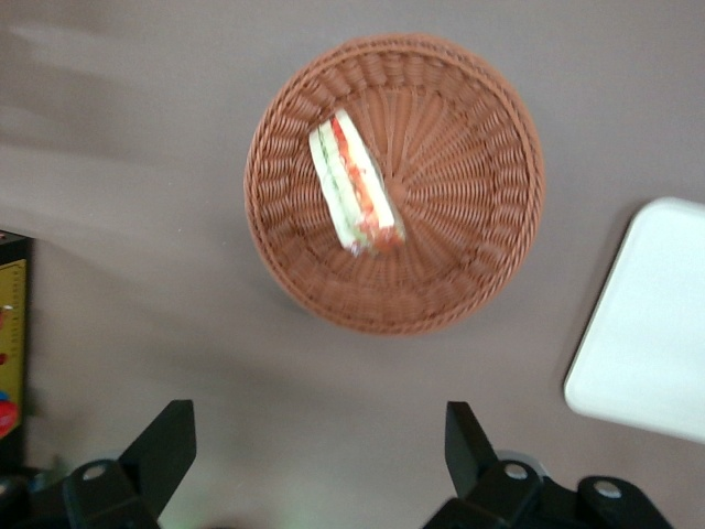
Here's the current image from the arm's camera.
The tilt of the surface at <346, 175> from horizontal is 45°.
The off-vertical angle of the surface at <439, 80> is 28°.
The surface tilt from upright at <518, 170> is 26°.
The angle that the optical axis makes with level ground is 75°.
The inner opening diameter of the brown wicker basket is 273 mm.
